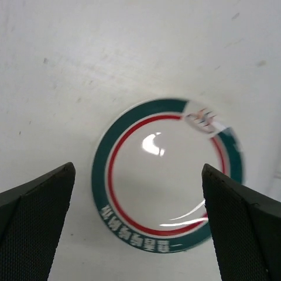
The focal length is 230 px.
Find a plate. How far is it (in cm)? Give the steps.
Pixel: (167, 175)
Endpoints: (123, 240), (202, 109)
Size in pixels = sqrt((202 - 123)^2 + (240 - 109)^2) = 153 px
Actual size ≈ 20.2 cm
Distance from the camera = focal length * actual size / size in pixels = 230 * 20.2 / 153 = 30.4 cm
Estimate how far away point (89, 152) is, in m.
0.285
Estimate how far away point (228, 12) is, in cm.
29.7
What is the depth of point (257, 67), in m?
0.311
